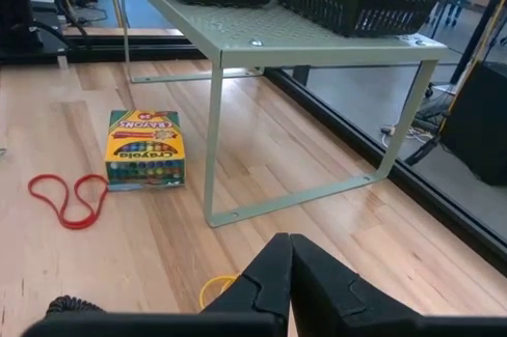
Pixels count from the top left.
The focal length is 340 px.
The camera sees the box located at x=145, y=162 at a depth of 12.4 inches.
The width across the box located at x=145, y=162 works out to 2.8 inches.
